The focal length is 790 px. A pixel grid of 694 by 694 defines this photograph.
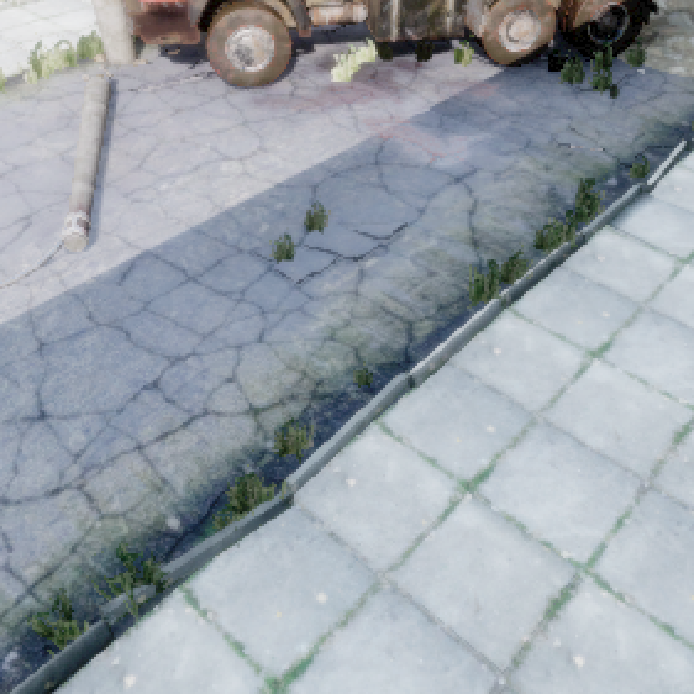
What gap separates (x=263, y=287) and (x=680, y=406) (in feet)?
13.5

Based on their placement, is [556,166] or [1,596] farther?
[556,166]

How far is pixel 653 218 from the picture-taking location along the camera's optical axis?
9096mm

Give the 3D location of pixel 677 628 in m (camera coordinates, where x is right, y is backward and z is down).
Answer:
(2.21, -5.65, 1.80)

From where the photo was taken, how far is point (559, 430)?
6.86 metres

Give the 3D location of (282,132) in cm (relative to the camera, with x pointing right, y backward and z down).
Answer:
(-90, -1076, -304)

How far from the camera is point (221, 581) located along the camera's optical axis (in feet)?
19.4

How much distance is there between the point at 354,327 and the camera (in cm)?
781

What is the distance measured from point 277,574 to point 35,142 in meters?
7.35

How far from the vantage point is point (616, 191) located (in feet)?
31.5

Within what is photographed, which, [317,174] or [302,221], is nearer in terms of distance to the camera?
[302,221]

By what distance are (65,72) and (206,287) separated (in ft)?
20.6

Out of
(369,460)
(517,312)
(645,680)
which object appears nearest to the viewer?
(645,680)

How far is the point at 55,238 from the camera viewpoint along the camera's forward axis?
8.91 m

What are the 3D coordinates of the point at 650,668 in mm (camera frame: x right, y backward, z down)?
(1945, -5471, 1973)

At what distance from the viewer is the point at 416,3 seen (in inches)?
435

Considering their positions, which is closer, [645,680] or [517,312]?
[645,680]

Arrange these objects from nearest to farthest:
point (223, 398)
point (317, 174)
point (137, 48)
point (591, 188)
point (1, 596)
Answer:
point (1, 596) → point (223, 398) → point (591, 188) → point (317, 174) → point (137, 48)

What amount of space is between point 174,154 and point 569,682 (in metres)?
7.68

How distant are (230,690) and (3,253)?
17.9 feet

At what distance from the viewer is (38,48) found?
1193cm

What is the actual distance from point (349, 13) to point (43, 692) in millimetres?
9661

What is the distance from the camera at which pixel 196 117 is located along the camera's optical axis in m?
11.1
